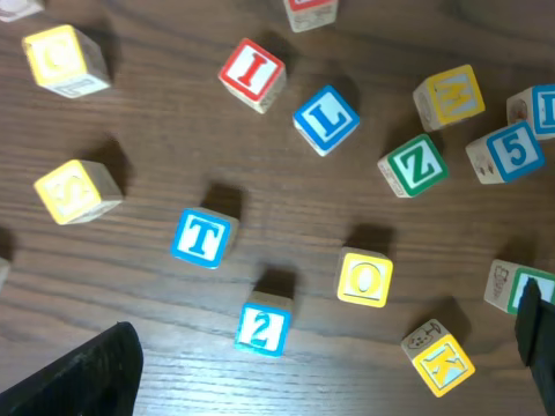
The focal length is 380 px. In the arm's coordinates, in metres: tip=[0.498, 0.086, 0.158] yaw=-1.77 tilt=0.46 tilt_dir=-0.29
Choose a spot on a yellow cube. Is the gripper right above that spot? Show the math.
Yellow cube: pixel (364, 266)
Spot straight below the gripper: (309, 265)
Error right in the picture: about 0.033 m
Error up in the picture: about 0.004 m
Picture right, in the arm's axes = (cos(yaw), sin(yaw)) = (cos(-1.77), sin(-1.77)) = (-0.198, -0.980)
Picture up, in the arm's axes = (-sin(yaw), cos(yaw)) = (0.980, -0.198)
Move = error right * picture right + error up * picture up = 0.033 * (-0.198, -0.980) + 0.004 * (0.980, -0.198) = (-0.003, -0.033) m
Goal = tip + move = (0.498, 0.086) + (-0.003, -0.033) = (0.495, 0.053) m
Length of the move = sqrt((-0.003)^2 + (-0.033)^2) = 0.033 m
Lined up (within 0.02 m)? 0.033 >= 0.02, so no
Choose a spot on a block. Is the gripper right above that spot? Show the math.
Block: pixel (64, 53)
Spot straight below the gripper: (309, 265)
Error right in the picture: about -0.145 m
Error up in the picture: about 0.127 m
Picture right, in the arm's axes = (cos(yaw), sin(yaw)) = (cos(-1.77), sin(-1.77)) = (-0.198, -0.980)
Picture up, in the arm's axes = (-sin(yaw), cos(yaw)) = (0.980, -0.198)
Move = error right * picture right + error up * picture up = -0.145 * (-0.198, -0.980) + 0.127 * (0.980, -0.198) = (0.153, 0.117) m
Goal = tip + move = (0.498, 0.086) + (0.153, 0.117) = (0.651, 0.203) m
Length of the move = sqrt(0.153^2 + 0.117^2) = 0.193 m
Lined up (within 0.02 m)? 0.193 >= 0.02, so no
